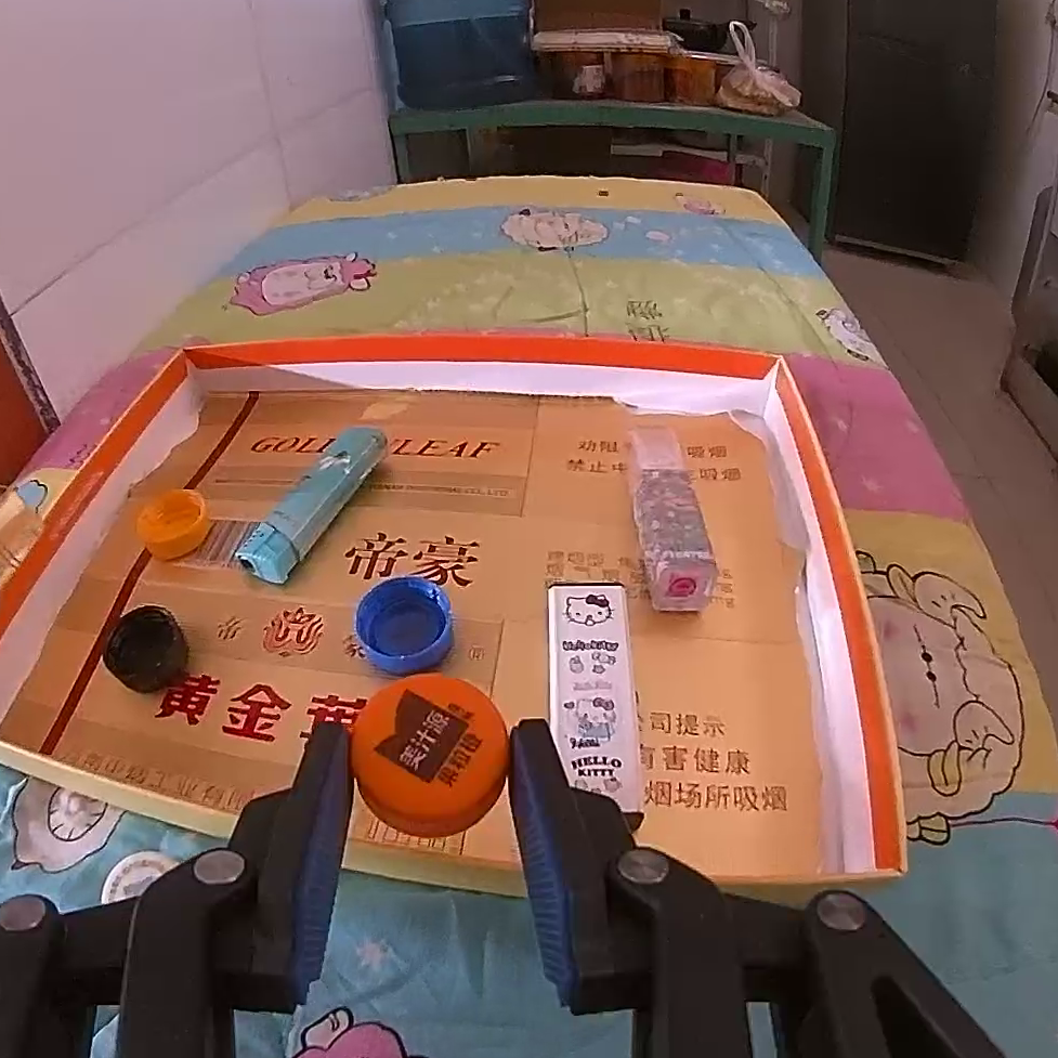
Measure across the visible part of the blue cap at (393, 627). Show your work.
Real size: about 3.2 cm
Edges: (355, 637), (453, 614)
Size in pixels = sqrt((453 - 355)^2 + (637 - 614)^2) = 101 px
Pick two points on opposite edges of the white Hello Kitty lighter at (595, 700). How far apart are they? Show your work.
Real size: about 2.5 cm
Edges: (549, 704), (637, 698)
Size in pixels = sqrt((637 - 549)^2 + (704 - 698)^2) = 88 px
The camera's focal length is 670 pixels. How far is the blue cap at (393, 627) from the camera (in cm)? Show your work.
Depth = focal length * real size / size in pixels = 670 * 3.2 / 101 = 21.2 cm
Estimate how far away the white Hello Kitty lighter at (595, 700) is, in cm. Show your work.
Depth = focal length * real size / size in pixels = 670 * 2.5 / 88 = 19.0 cm
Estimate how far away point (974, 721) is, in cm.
16.6
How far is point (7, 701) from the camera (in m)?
0.216
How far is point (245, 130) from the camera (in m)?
0.548
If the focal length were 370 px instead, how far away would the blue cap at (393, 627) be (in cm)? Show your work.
Depth = focal length * real size / size in pixels = 370 * 3.2 / 101 = 11.7 cm
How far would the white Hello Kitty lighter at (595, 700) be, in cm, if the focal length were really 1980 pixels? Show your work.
Depth = focal length * real size / size in pixels = 1980 * 2.5 / 88 = 56.2 cm
